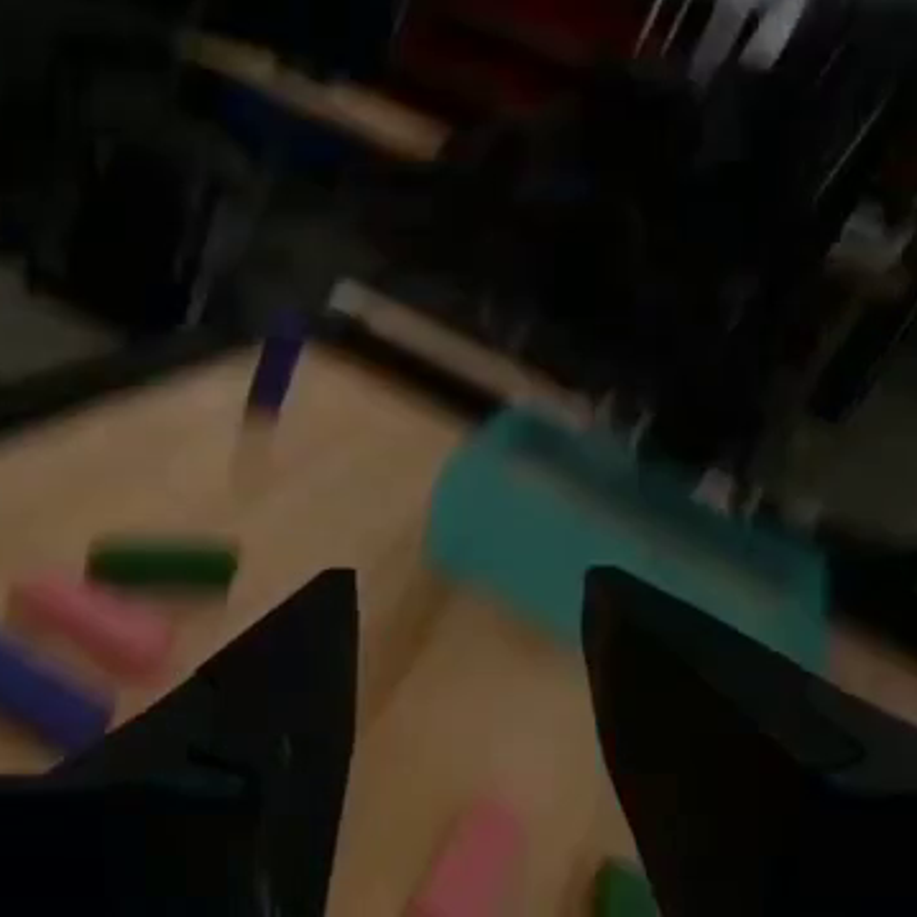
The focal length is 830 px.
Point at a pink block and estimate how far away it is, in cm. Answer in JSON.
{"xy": [121, 632], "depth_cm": 38.0}
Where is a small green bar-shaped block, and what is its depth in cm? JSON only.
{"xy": [182, 563], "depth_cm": 42.5}
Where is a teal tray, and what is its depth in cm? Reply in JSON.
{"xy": [558, 504], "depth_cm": 66.9}
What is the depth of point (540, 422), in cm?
69.3
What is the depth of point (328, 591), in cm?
9.7
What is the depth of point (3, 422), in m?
0.494
